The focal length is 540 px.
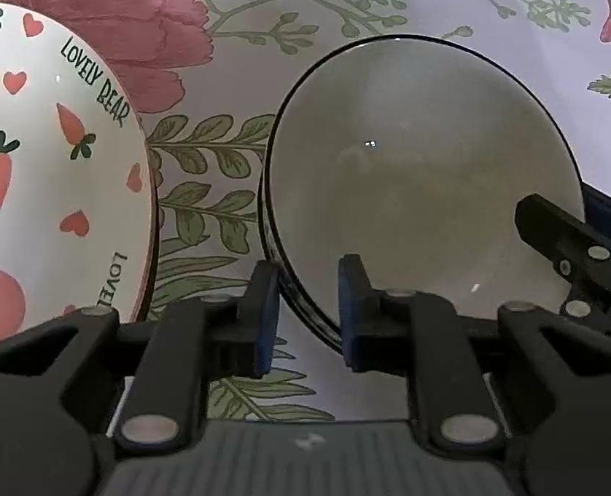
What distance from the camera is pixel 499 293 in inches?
7.44

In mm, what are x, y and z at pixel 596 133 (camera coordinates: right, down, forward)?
(179, -64, 297)

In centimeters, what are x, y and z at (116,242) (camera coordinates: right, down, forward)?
(-7.0, -0.1, 19.5)

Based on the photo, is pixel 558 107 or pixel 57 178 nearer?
pixel 57 178

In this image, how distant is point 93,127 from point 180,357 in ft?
0.51

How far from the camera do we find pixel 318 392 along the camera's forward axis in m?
0.23

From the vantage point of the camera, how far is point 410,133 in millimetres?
197

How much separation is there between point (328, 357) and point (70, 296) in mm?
109

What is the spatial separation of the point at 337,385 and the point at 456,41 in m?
0.20

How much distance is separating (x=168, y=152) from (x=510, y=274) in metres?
0.16

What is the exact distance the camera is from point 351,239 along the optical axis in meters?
0.19

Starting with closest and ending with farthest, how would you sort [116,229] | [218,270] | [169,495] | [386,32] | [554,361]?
[169,495], [554,361], [116,229], [218,270], [386,32]

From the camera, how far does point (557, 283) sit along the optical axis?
177 mm

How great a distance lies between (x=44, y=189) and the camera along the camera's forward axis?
0.21 m

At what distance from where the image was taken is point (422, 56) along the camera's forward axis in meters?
0.18

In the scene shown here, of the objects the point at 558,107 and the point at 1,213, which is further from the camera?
the point at 558,107

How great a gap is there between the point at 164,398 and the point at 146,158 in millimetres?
135

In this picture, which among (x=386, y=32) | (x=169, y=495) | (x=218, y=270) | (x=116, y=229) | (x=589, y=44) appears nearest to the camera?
(x=169, y=495)

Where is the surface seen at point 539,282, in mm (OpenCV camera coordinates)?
(82, 15, 182)

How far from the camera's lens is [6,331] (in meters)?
0.19

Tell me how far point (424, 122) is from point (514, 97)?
0.04m

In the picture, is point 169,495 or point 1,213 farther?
point 1,213

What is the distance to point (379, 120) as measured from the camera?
192 millimetres
